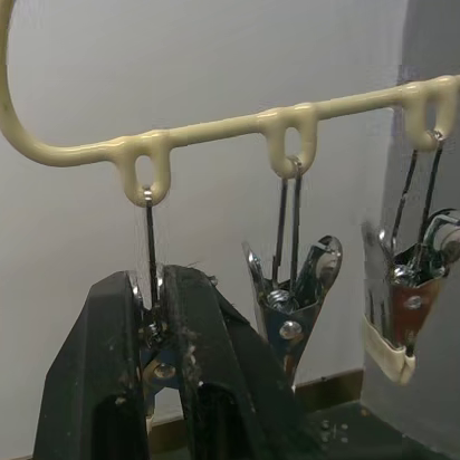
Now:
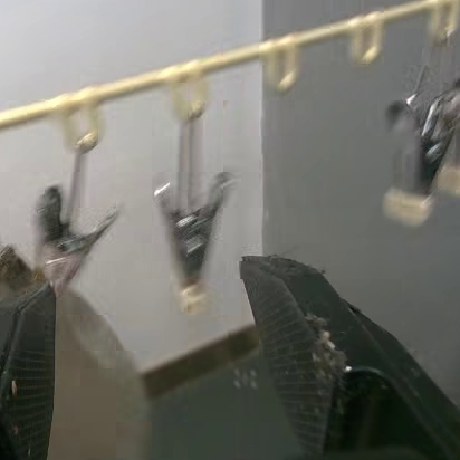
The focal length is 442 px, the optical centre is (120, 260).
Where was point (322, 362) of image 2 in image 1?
on the gripper
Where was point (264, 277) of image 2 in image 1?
on the gripper
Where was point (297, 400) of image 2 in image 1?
on the gripper
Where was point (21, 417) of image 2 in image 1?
on the gripper
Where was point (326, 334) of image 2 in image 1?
on the gripper
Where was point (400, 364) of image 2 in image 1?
on the gripper
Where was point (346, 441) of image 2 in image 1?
on the gripper
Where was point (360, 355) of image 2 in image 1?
on the gripper
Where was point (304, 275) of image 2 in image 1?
on the gripper
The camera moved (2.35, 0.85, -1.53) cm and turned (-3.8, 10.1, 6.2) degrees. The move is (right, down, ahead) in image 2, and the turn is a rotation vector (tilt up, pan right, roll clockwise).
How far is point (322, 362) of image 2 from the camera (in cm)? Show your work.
Match in image 1: it moves with the camera, so can't triangulate
Depth ≈ 6.8 cm
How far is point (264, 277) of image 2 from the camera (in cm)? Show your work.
Match in image 1: it moves with the camera, so can't triangulate
Depth ≈ 9.3 cm
